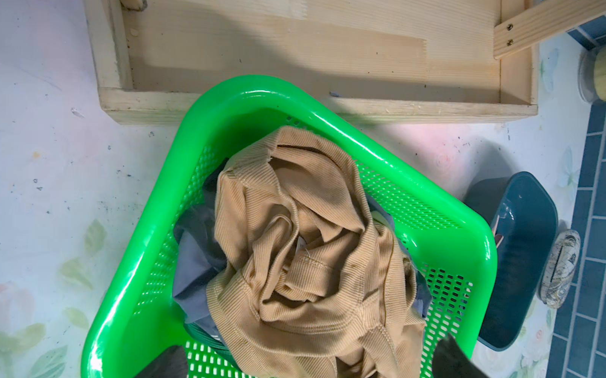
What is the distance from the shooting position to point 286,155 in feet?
0.644

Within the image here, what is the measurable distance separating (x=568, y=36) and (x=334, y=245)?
68.4 cm

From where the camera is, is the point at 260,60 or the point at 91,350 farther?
the point at 260,60

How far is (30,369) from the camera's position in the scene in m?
0.219

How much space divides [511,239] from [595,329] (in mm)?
361

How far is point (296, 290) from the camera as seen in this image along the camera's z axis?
0.197m

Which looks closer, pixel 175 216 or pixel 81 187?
pixel 175 216

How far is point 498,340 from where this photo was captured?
1.252ft

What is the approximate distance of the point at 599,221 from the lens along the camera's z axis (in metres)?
0.571

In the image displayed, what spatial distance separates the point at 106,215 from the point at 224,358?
16.8 cm

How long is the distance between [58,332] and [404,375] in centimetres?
32.1

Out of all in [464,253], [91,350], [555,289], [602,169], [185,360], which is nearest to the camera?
[185,360]

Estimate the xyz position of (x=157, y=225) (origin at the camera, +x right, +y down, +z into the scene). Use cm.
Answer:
(-9.2, 2.2, 16.2)

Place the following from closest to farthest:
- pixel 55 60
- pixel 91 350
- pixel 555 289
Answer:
1. pixel 91 350
2. pixel 55 60
3. pixel 555 289

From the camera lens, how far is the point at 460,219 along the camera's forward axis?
280 millimetres

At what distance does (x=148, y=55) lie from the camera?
0.244 metres

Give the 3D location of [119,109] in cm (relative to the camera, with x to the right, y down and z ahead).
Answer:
(-13.8, -5.5, 19.7)

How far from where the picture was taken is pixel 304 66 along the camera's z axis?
0.300m

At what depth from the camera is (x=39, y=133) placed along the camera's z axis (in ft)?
0.724

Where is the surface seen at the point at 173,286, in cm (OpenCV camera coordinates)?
(-10.1, 7.2, 19.8)

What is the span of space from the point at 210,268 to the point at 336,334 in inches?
4.29

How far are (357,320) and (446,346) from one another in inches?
4.45

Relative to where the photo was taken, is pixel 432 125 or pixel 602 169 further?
pixel 602 169
